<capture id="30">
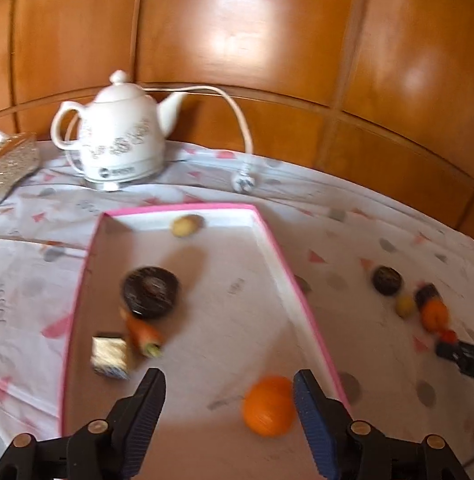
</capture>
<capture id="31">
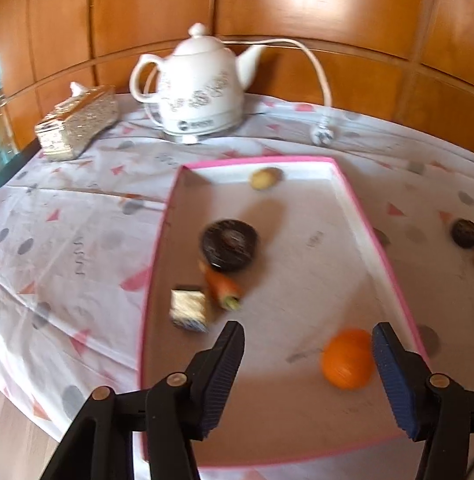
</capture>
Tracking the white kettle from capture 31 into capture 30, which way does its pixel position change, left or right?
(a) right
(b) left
(b)
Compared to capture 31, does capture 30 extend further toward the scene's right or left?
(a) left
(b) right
(b)
